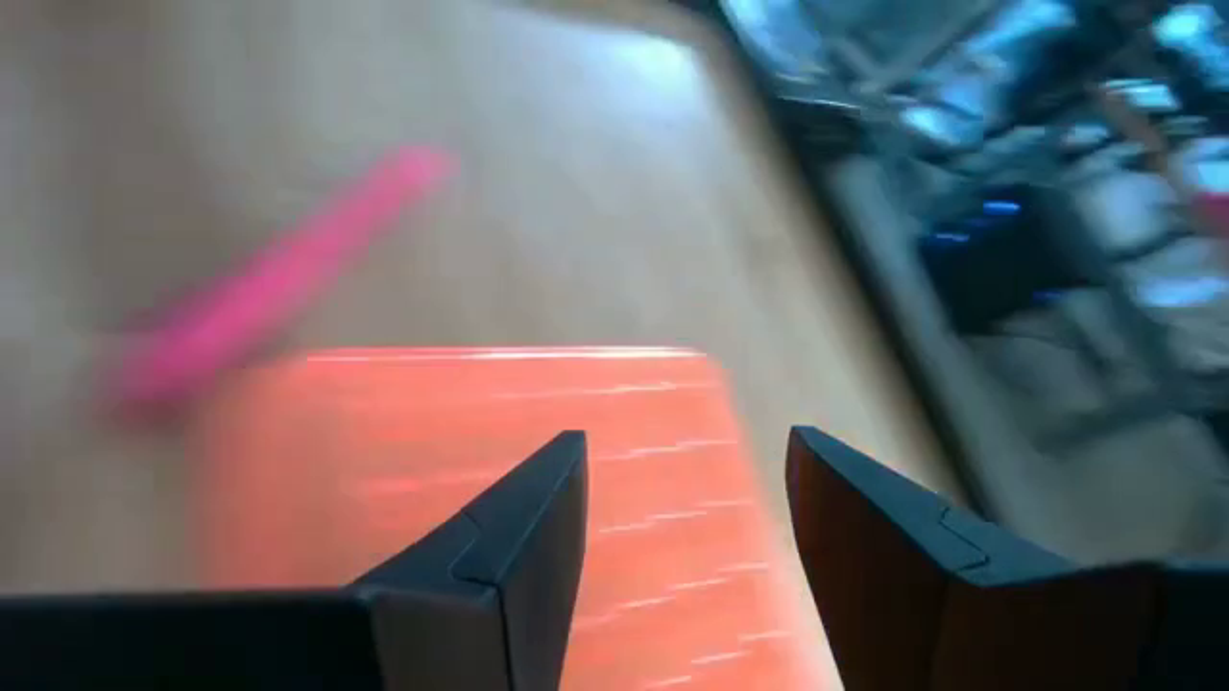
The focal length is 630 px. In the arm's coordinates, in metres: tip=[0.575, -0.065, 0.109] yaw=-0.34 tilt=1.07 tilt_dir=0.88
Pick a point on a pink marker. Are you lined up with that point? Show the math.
Pink marker: at (227, 319)
Going straight down, the gripper lands at: (476, 578)
Gap right in the image ≈ -0.083 m
Gap up in the image ≈ 0.054 m
Image right, in the arm's axes = (cos(yaw), sin(yaw)) = (cos(-0.34), sin(-0.34)) = (0.943, -0.333)
Image up, in the arm's axes = (-sin(yaw), cos(yaw)) = (0.333, 0.943)
Move = gap right * image right + gap up * image up = -0.083 * (0.943, -0.333) + 0.054 * (0.333, 0.943) = (-0.060, 0.079) m
Goal = tip + move = (0.575, -0.065) + (-0.060, 0.079) = (0.515, 0.014) m
Length of the move = sqrt((-0.060)^2 + 0.079^2) = 0.099 m
Lined up (within 0.02 m)? 0.099 >= 0.02, so no
